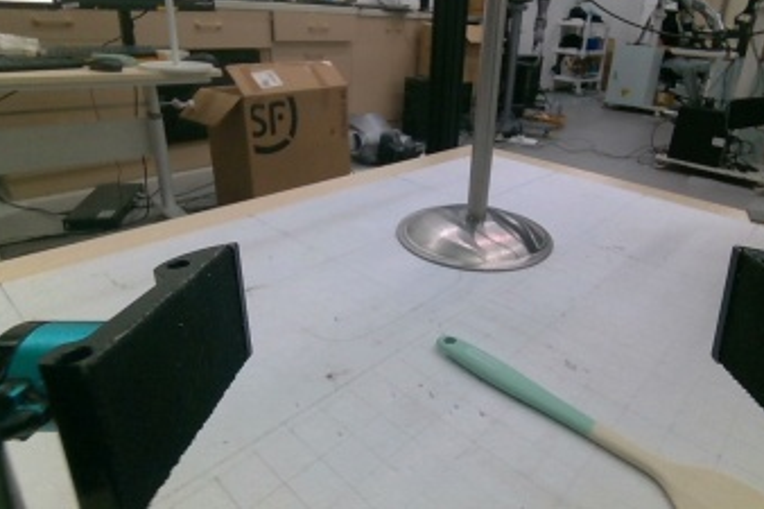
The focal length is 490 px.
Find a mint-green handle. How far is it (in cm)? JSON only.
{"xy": [469, 356], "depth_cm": 29.9}
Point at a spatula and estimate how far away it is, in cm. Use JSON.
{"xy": [708, 482], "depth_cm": 23.3}
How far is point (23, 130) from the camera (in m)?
1.60
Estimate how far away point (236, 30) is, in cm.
253.3
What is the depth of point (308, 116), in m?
2.00
